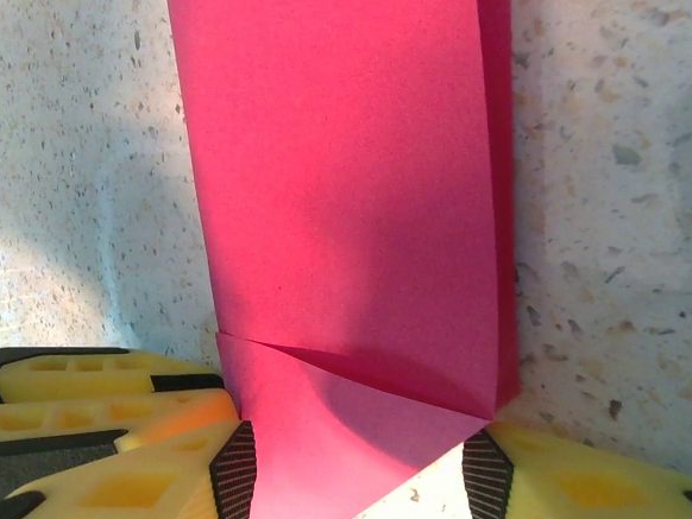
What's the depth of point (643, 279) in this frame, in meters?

0.072

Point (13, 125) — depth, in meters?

0.231

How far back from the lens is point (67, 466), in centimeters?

9.8

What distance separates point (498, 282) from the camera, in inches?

3.2

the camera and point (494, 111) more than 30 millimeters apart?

Yes.

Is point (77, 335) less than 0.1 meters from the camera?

No.

